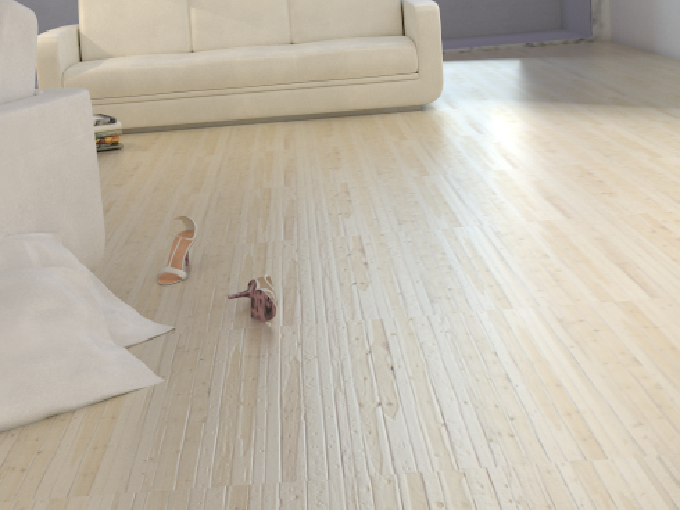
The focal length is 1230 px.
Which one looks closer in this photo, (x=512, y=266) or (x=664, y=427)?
(x=664, y=427)

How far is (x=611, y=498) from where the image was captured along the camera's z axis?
2.04 m

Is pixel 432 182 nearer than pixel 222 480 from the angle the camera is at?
No

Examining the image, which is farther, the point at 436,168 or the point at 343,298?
the point at 436,168

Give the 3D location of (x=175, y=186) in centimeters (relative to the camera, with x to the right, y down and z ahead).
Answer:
(-67, -28, 495)

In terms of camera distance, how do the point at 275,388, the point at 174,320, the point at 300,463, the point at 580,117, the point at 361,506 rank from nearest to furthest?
1. the point at 361,506
2. the point at 300,463
3. the point at 275,388
4. the point at 174,320
5. the point at 580,117

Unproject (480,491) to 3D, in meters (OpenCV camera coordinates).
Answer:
(0.23, 0.39, 2.09)

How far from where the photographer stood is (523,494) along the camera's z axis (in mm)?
2068

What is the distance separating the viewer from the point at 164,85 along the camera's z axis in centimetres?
646

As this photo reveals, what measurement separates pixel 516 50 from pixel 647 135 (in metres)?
4.27

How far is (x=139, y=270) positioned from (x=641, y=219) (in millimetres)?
1541

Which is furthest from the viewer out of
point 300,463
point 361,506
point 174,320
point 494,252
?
point 494,252

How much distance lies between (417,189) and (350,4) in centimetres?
270

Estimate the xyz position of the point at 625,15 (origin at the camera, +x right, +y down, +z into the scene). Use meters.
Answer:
(2.11, -1.77, 9.14)

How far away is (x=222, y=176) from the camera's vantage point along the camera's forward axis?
5087 mm

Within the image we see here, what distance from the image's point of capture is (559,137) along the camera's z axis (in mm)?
5415

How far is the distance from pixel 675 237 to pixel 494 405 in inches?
54.2

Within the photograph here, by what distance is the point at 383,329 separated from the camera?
2958mm

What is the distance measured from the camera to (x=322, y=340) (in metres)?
2.91

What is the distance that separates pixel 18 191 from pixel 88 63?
3885mm

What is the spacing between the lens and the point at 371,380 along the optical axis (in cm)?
263

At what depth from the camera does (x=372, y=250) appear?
3.71 metres

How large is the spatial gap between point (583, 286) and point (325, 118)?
3533mm
